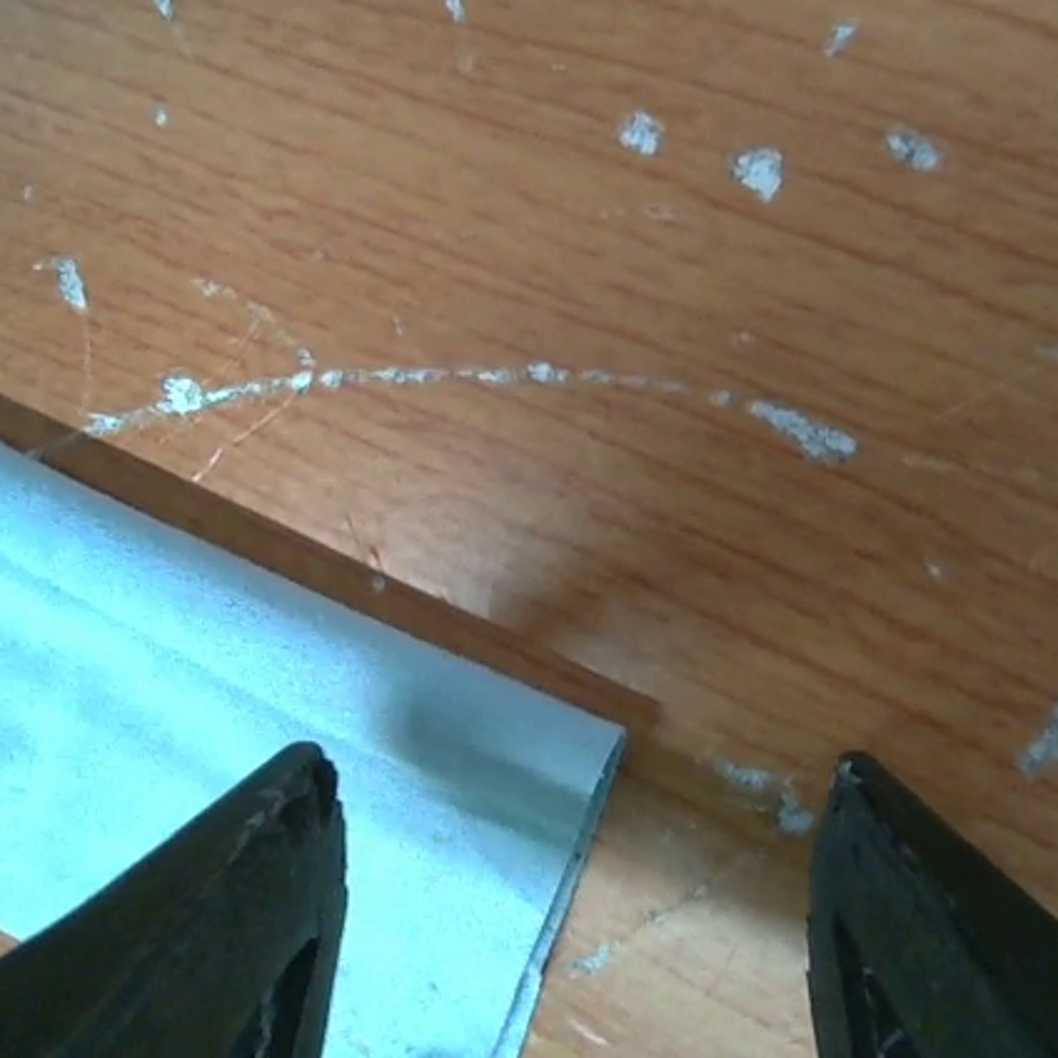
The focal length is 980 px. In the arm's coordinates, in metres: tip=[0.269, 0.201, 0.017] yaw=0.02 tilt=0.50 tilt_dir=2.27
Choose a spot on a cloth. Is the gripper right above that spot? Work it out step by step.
Cloth: pixel (23, 672)
Where the gripper would land: (601, 764)
Gap right in the image ≈ -0.081 m
Gap up in the image ≈ 0.001 m
Image right, in the arm's axes = (cos(yaw), sin(yaw)) = (cos(0.02), sin(0.02)) = (1.000, 0.020)
Image up, in the arm's axes = (-sin(yaw), cos(yaw)) = (-0.020, 1.000)
Move = gap right * image right + gap up * image up = -0.081 * (1.000, 0.020) + 0.001 * (-0.020, 1.000) = (-0.081, -0.001) m
New position = tip + move = (0.269, 0.201) + (-0.081, -0.001) = (0.188, 0.200) m
Distance to move = sqrt((-0.081)^2 + (-0.001)^2) = 0.081 m
Lined up (within 0.02 m)? 0.081 >= 0.02, so no
